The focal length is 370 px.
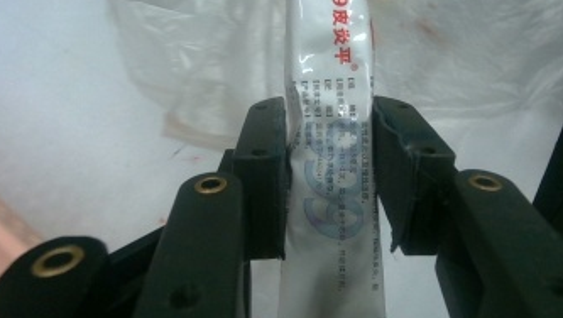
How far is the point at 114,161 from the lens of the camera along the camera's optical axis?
9.65 inches

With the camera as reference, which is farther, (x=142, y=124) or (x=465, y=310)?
(x=142, y=124)

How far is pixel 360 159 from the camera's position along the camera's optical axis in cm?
9.7

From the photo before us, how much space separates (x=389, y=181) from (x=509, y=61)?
9.91 inches

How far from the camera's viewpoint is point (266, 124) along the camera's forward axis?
0.321ft

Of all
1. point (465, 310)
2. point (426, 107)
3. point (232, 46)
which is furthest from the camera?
point (232, 46)

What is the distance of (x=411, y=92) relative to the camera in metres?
0.262

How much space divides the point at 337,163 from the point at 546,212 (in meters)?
0.193

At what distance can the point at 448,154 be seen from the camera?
7.8 centimetres

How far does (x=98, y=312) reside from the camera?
0.193 feet

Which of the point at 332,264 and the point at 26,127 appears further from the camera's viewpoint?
the point at 26,127

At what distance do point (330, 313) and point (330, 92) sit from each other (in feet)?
0.193

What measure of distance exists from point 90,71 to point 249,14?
13.1cm

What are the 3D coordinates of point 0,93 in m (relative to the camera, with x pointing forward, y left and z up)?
(0.276, 0.201, 0.047)

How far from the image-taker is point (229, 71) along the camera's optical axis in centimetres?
27.8

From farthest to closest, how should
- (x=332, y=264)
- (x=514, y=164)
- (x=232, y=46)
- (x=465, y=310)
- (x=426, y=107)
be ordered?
(x=232, y=46)
(x=426, y=107)
(x=514, y=164)
(x=332, y=264)
(x=465, y=310)

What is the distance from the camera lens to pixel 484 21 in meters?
0.295

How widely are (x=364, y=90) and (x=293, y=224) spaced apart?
4.2cm

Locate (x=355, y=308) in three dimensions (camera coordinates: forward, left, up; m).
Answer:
(0.095, -0.020, -0.039)

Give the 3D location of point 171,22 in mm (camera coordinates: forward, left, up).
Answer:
(307, 90, 113)

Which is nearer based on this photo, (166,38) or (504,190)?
(504,190)

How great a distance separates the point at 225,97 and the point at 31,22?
7.21 inches

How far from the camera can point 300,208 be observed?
9.7cm
